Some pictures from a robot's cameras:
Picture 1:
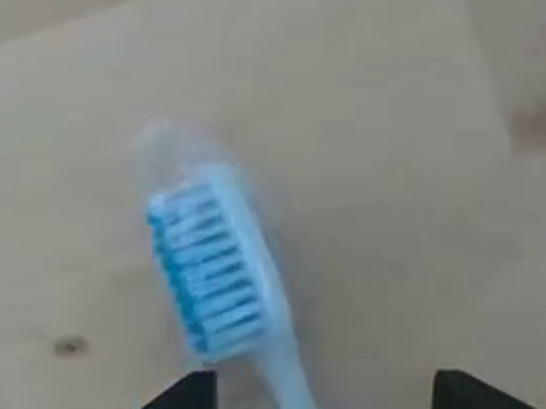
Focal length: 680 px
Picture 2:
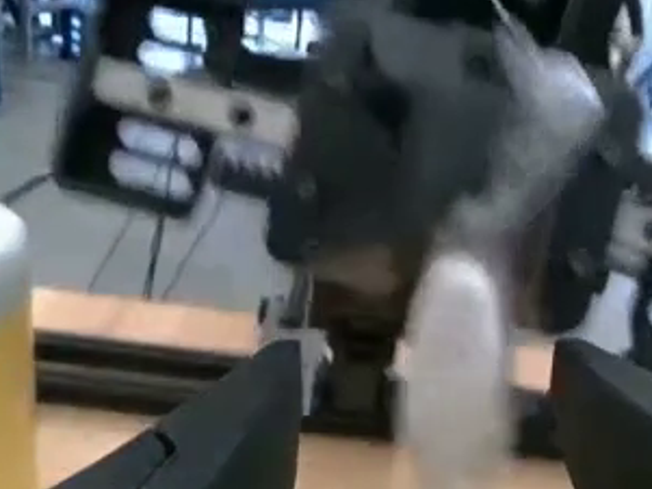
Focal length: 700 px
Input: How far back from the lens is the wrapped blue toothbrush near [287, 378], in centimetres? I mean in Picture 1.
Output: It's 11.4 centimeters away.
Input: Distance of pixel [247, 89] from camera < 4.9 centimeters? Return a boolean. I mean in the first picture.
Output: False
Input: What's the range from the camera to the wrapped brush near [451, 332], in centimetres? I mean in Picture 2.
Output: Looks like 9.2 centimeters.
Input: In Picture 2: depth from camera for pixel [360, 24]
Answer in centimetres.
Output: That's 15.2 centimeters.
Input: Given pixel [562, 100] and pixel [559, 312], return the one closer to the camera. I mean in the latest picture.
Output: Pixel [562, 100] is nearer the lens.
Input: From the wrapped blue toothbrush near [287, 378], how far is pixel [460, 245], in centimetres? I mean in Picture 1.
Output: Just about 3.7 centimeters.
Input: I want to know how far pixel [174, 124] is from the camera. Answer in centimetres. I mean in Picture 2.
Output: About 17.5 centimeters from the camera.
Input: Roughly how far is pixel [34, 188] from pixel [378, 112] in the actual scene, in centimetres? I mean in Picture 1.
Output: 6.1 centimeters
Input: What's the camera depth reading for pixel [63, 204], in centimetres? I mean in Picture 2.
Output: It's about 312.7 centimeters away.
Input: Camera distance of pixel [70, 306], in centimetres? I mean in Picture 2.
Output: It's roughly 65.2 centimeters from the lens.
